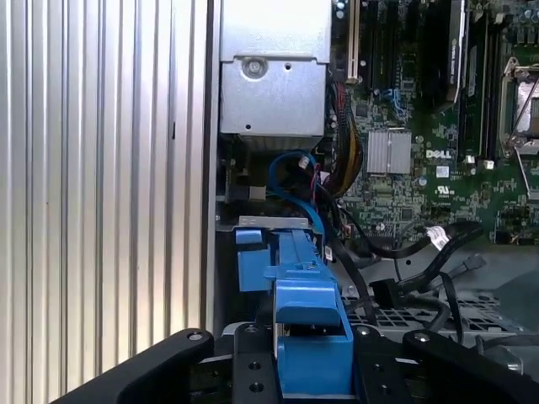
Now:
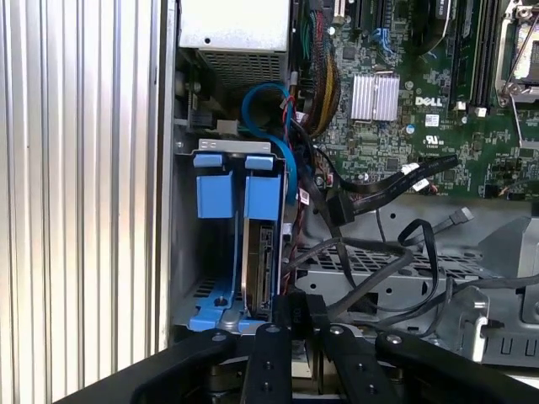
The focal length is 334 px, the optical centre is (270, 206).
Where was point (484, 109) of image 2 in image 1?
[492, 162]
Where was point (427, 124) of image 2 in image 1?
[438, 175]
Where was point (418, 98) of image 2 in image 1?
[428, 151]
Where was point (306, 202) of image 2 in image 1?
[330, 258]
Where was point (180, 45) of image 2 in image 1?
[222, 131]
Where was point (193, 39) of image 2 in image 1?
[234, 126]
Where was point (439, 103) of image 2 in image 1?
[448, 156]
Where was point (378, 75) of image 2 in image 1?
[391, 131]
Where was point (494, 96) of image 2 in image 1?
[499, 148]
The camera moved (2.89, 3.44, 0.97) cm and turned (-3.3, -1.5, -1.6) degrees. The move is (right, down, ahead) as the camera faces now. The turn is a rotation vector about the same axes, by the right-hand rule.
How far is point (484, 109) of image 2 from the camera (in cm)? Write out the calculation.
Same point in image 1: (492, 162)
Lens distortion: small
Without the rotation = (492, 162) rotated by (3.3, 1.5, 1.6) degrees = (508, 148)
Parallax in y = 148 - 109 = 39 px
Pixels from centre = 148 - 206 = -58 px
Depth = (focal length × move down - pixels from centre × move ahead) / parallax = (334 × 3.44 - (-58) × 0.97) / 39 = (1148.96 - (-56.26)) / 39 = 1205.22 / 39 = 30.9 cm
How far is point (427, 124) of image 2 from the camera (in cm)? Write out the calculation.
Same point in image 1: (438, 175)
Lens distortion: small
Without the rotation = (438, 175) rotated by (3.3, 1.5, 1.6) degrees = (451, 160)
Parallax in y = 160 - 124 = 36 px
Pixels from centre = 160 - 206 = -46 px
Depth = (focal length × move down - pixels from centre × move ahead) / parallax = (334 × 3.44 - (-46) × 0.97) / 36 = (1148.96 - (-44.62)) / 36 = 1193.58 / 36 = 33.2 cm
